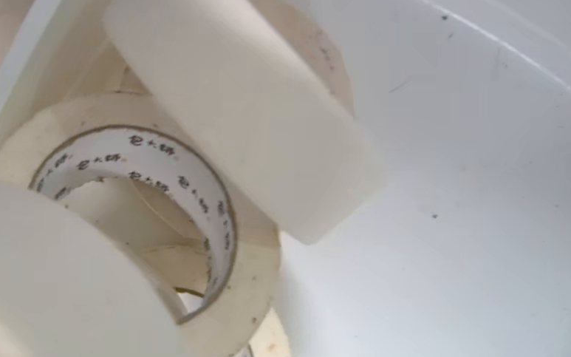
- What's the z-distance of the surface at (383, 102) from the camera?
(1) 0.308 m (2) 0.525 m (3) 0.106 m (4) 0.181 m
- (1)
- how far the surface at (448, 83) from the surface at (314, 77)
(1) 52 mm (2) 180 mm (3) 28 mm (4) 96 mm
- (2)
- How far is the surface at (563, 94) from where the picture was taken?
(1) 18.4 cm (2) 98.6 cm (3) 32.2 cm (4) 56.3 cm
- (3)
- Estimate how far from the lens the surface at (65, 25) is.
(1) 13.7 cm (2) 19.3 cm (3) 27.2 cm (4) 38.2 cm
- (2)
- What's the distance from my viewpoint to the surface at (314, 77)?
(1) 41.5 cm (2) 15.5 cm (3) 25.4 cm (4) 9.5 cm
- (2)
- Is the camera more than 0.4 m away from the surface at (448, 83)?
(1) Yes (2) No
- (2)
